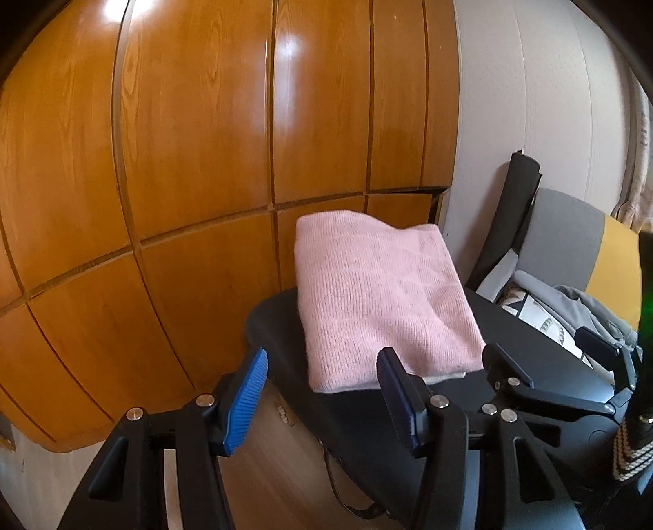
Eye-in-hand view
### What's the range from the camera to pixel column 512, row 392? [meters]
0.073 meters

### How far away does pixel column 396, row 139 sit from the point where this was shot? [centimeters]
81.4 centimeters

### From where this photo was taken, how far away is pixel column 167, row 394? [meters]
0.663 meters

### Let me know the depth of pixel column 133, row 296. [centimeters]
48.4 centimeters

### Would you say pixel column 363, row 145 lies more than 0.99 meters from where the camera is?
No

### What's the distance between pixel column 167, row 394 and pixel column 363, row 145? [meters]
1.057 meters

